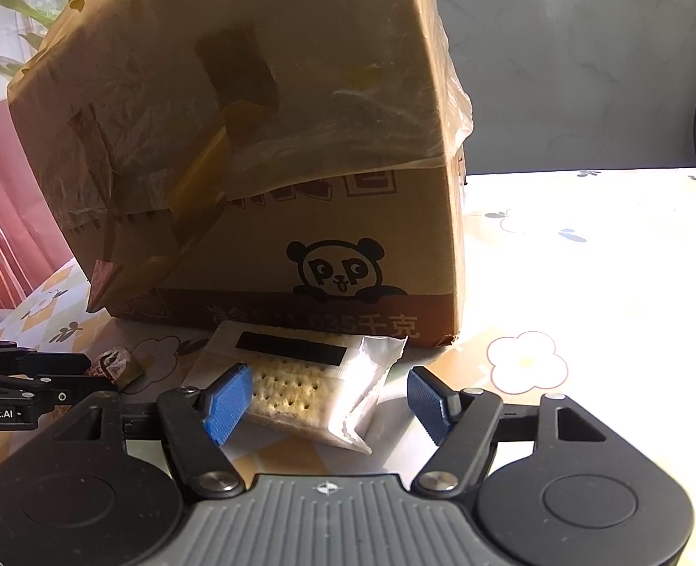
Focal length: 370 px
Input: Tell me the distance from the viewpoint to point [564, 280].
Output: 7.9 in
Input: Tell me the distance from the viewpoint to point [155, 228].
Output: 7.2 in
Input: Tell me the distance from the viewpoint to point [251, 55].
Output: 4.6 in
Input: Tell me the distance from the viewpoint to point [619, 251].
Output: 8.1 in
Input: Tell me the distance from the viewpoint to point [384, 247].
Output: 6.2 in
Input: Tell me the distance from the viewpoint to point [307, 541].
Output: 1.7 in
